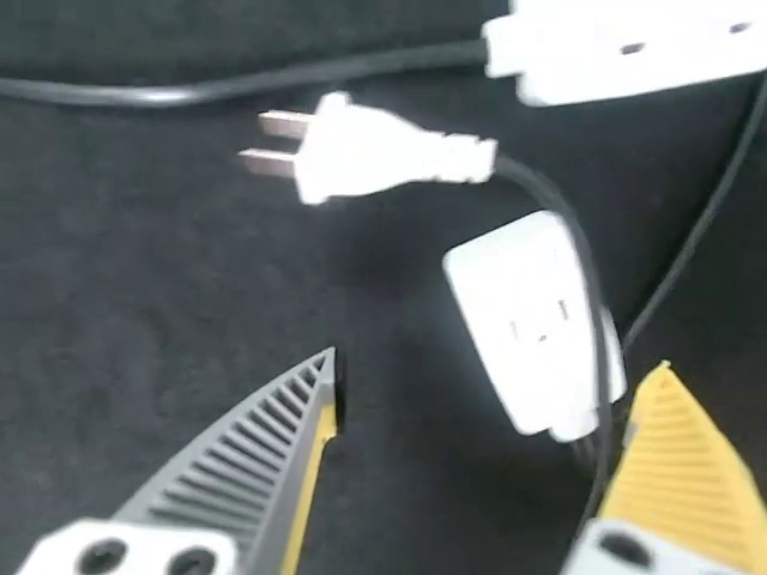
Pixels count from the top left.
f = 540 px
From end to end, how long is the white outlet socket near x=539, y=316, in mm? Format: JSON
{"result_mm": 59}
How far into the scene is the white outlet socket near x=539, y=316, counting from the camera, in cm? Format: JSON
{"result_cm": 13.1}
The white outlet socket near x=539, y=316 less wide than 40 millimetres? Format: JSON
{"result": true}
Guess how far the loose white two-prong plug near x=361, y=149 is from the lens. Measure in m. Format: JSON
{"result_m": 0.117}
